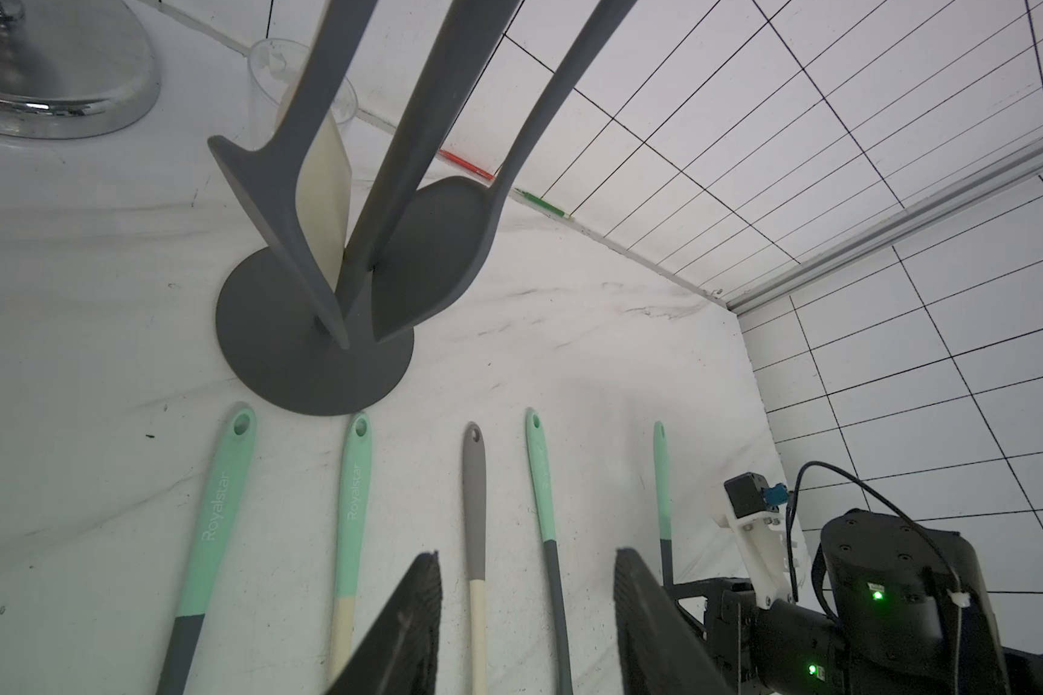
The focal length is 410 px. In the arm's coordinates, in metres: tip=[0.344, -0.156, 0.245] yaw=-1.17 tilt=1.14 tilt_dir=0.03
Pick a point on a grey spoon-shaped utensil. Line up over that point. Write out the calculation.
Grey spoon-shaped utensil: pixel (432, 257)
Spot straight below the gripper: (298, 586)
Offset right in the image: about -0.001 m
Offset up in the image: about 0.144 m
Image right, in the arm's axes = (cos(yaw), sin(yaw)) = (cos(-1.17), sin(-1.17)) = (0.390, -0.921)
Image up, in the arm's axes = (-sin(yaw), cos(yaw)) = (0.921, 0.390)
Move = offset right * image right + offset up * image up = -0.001 * (0.390, -0.921) + 0.144 * (0.921, 0.390) = (0.132, 0.057) m
Goal = tip + move = (0.344, -0.156) + (0.132, 0.057) = (0.476, -0.099) m
Distance to move = sqrt(0.132^2 + 0.057^2) = 0.144 m
Lined up before the move (within 0.02 m)? 0.144 >= 0.02, so no
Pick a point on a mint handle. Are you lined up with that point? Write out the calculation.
Mint handle: pixel (234, 449)
Spot straight below the gripper: (298, 586)
Offset right in the image: about -0.055 m
Offset up in the image: about 0.067 m
Image right, in the arm's axes = (cos(yaw), sin(yaw)) = (cos(-1.17), sin(-1.17)) = (0.390, -0.921)
Image up, in the arm's axes = (-sin(yaw), cos(yaw)) = (0.921, 0.390)
Move = offset right * image right + offset up * image up = -0.055 * (0.390, -0.921) + 0.067 * (0.921, 0.390) = (0.040, 0.077) m
Goal = tip + move = (0.344, -0.156) + (0.040, 0.077) = (0.384, -0.079) m
Distance to move = sqrt(0.040^2 + 0.077^2) = 0.087 m
Lined up (within 0.02 m)? 0.087 >= 0.02, so no
